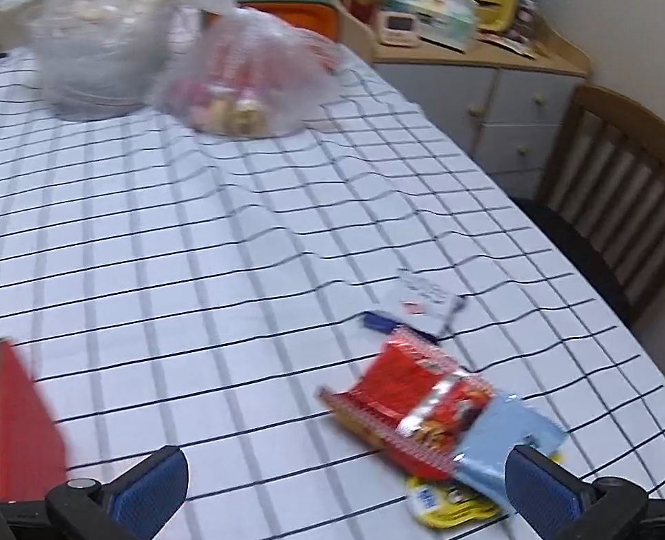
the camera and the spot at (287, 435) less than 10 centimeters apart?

no

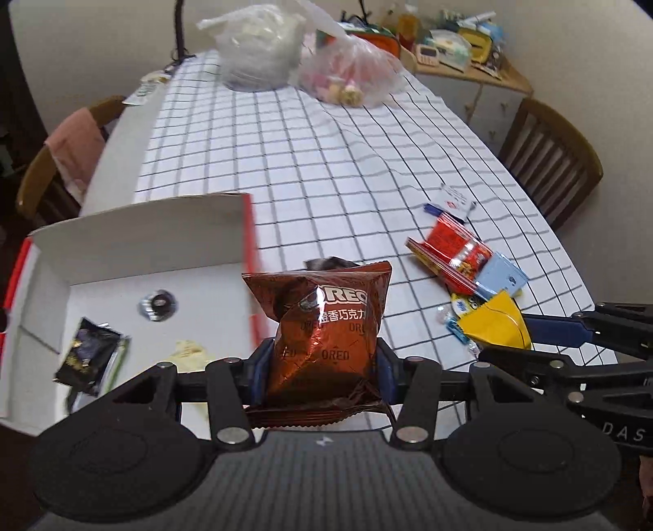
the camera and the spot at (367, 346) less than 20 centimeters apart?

yes

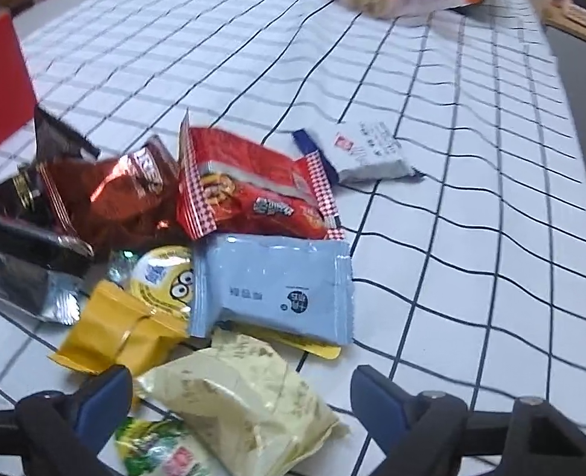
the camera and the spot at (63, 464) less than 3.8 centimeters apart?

no

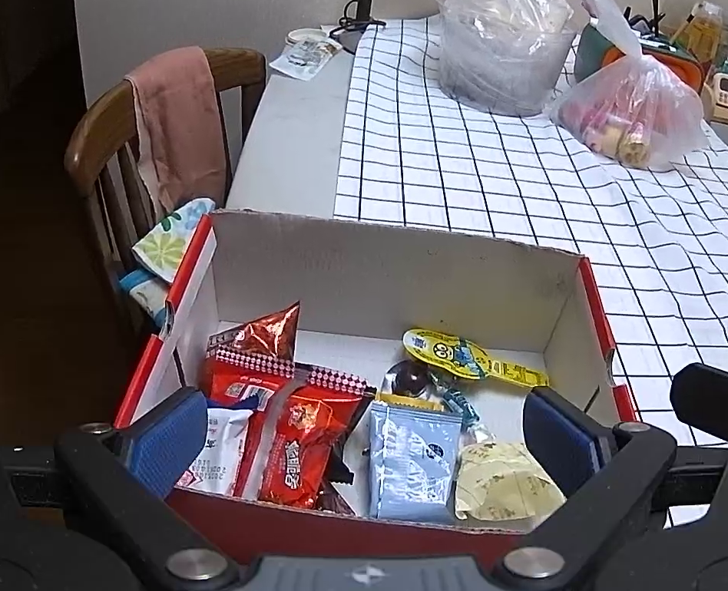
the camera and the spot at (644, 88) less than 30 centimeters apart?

no

